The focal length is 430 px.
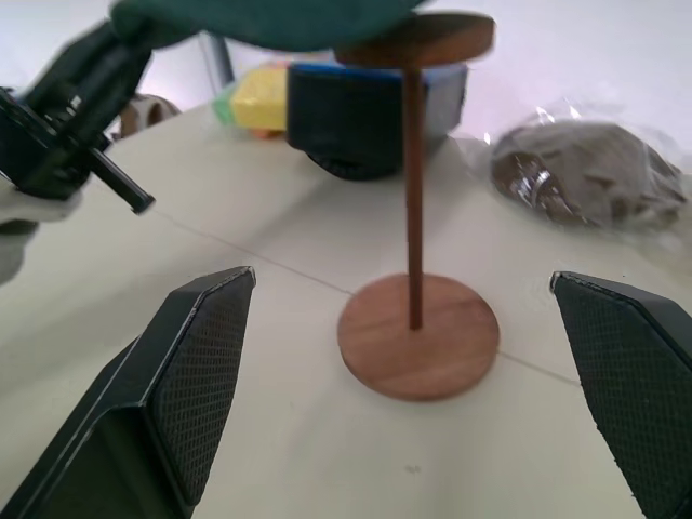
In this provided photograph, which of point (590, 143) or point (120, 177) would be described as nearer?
point (120, 177)

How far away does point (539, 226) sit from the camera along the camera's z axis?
0.49 m

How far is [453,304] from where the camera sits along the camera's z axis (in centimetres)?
39.8

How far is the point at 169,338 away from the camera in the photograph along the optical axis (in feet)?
0.21

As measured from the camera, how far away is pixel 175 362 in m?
0.06

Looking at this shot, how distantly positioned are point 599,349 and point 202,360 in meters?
0.07

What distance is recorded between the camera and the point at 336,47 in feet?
0.74

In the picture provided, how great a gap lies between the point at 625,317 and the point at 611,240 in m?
0.46

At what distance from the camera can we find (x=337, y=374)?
1.183 ft

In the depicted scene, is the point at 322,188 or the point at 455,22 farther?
the point at 322,188

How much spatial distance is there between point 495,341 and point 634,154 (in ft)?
1.05

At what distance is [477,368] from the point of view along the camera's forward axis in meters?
0.34

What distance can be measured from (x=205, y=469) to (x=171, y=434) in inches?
0.63

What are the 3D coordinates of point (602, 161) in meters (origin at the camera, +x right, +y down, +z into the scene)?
(0.298, -0.111, 0.483)

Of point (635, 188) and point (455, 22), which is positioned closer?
point (455, 22)

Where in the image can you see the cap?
(261, 16)

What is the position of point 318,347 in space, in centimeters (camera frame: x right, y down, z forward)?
(-2.1, 8.0, 38.6)

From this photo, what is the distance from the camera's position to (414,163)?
285 millimetres
